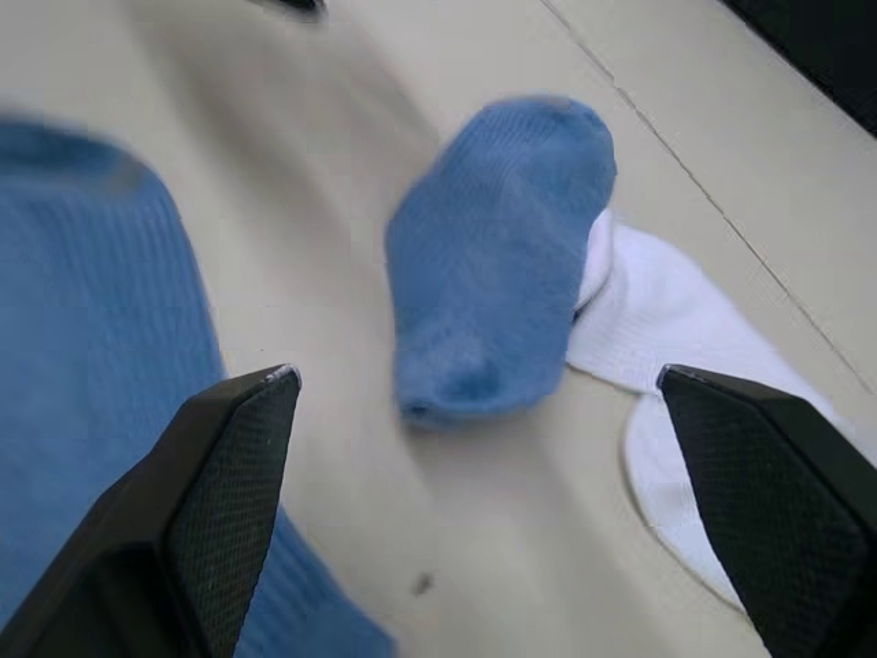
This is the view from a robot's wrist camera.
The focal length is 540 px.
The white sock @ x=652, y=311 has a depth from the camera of 8.3 inches.
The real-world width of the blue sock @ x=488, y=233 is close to 2.7 inches.
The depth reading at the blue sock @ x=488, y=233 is 7.0 inches.
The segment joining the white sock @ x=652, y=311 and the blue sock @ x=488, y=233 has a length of 3.1 inches.
